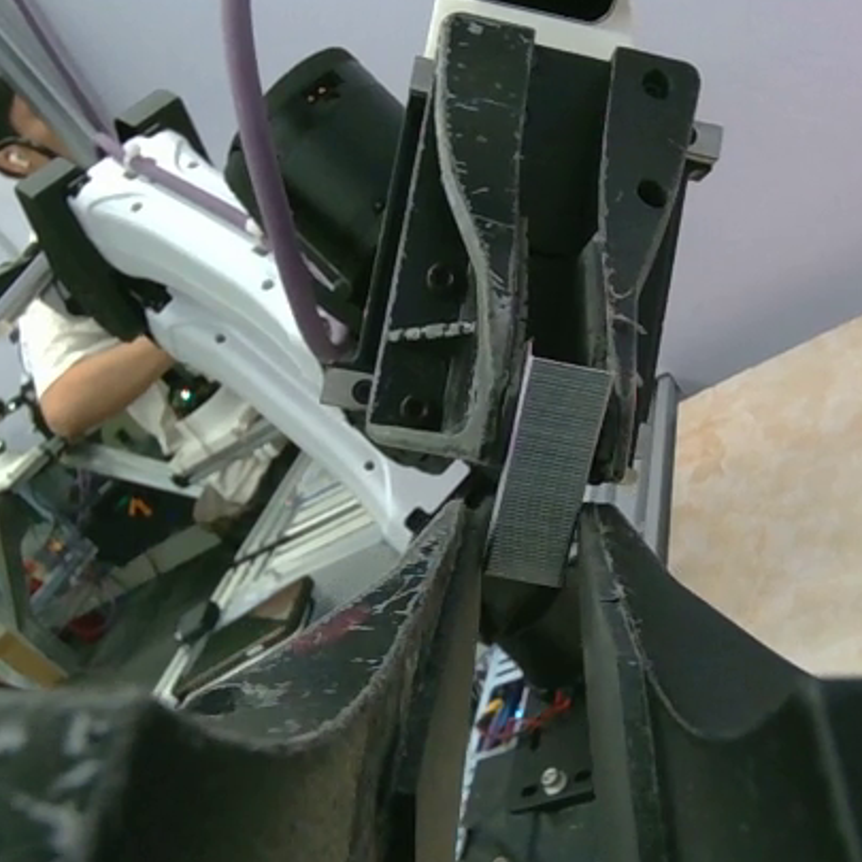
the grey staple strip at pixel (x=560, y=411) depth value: 13 cm
